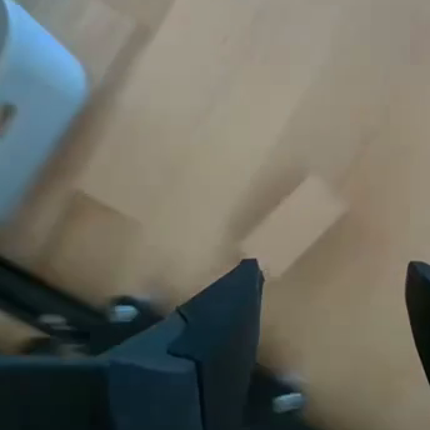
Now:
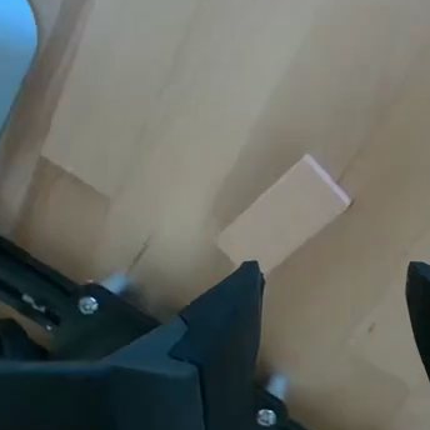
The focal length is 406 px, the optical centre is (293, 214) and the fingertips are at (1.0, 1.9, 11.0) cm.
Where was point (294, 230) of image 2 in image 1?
[300, 237]
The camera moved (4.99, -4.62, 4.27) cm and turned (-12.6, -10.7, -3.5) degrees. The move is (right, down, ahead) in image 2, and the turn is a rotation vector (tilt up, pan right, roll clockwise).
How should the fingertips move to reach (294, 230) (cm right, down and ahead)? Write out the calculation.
Match in image 1: (300, 237)
Lens distortion: small
Corrected for the turn = (300, 237) rotated by (12.6, 10.7, 3.5) degrees = (379, 149)
Parallax in x = 379 - 294 = 85 px
Pixels from centre = 379 - 293 = 86 px
Depth = (focal length × move right - pixels from centre × move ahead) / parallax = (406 × 4.99 - 86 × 4.27) / 85 = (2025.94 - 367.22) / 85 = 1658.72 / 85 = 19.5 cm
Right of the camera = (x - centre x) × depth / focal length = (294 - 293) × 19.5 / 406 = 0.0 cm
Down from the camera = (y - centre y) × depth / focal length = (230 - 214) × 19.5 / 406 = 0.8 cm
From the fingertips = (right, down, depth) - fingertips = (0.0, 0.8, 19.5) - (1.0, 1.9, 11.0) = (-1.0, -1.1, 8.5) cm
Would closing now pinch that exact spot? no
